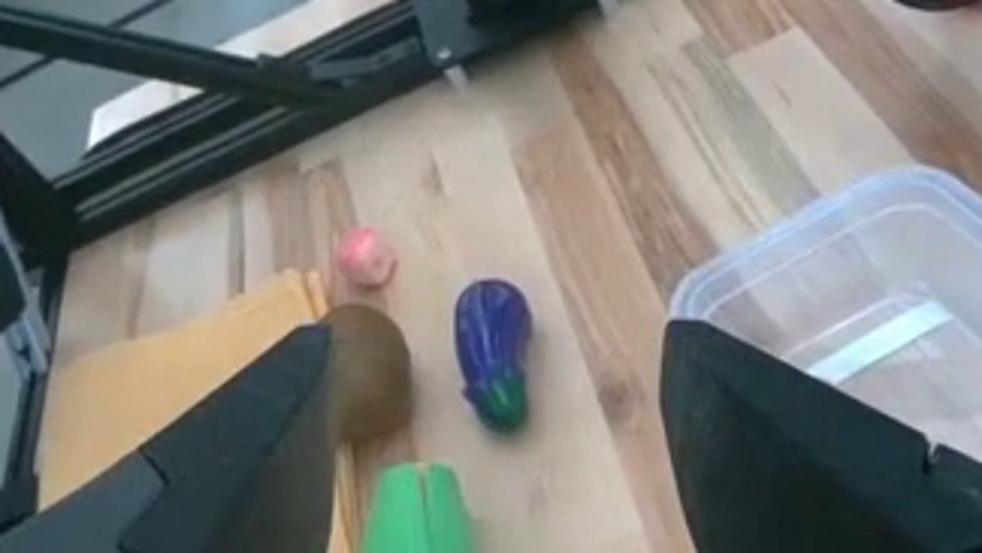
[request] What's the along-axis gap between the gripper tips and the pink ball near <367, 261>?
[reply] 390 millimetres more.
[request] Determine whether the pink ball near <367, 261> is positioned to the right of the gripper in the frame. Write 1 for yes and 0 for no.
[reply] 0
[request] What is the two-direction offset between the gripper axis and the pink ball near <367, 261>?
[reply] It's 35 millimetres left and 168 millimetres down.
